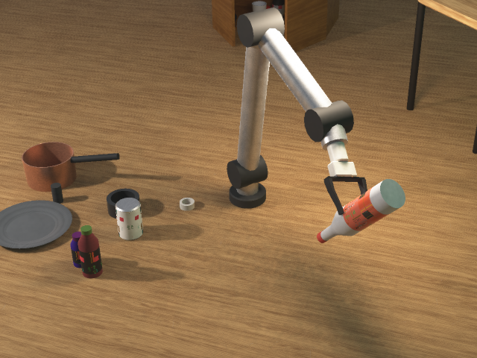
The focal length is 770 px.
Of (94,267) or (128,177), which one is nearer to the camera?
(94,267)

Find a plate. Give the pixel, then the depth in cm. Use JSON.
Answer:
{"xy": [33, 224], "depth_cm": 239.0}

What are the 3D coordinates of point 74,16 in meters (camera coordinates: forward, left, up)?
(3.945, 0.839, 0.828)

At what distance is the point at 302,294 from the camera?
82.41 inches

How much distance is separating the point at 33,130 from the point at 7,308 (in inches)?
39.68

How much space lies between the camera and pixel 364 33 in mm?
3677

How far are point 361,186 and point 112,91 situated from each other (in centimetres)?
149.9

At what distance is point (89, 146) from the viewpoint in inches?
110.40

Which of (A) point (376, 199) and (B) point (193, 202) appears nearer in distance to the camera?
(A) point (376, 199)

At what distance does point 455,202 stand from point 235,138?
0.830 m

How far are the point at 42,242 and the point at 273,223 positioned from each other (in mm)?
696

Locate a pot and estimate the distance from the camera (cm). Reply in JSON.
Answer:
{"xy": [54, 157], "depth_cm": 267.1}

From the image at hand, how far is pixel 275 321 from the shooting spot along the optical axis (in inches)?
79.06

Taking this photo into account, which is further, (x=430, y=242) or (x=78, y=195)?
(x=78, y=195)

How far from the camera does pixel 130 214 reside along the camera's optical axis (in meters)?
2.263

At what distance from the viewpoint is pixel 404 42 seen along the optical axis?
3575 millimetres

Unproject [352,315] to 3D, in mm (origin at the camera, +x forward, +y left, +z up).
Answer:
(2020, -297, -357)

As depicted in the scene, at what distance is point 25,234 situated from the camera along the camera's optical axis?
2.345 m

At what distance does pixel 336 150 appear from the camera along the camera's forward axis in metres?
2.001
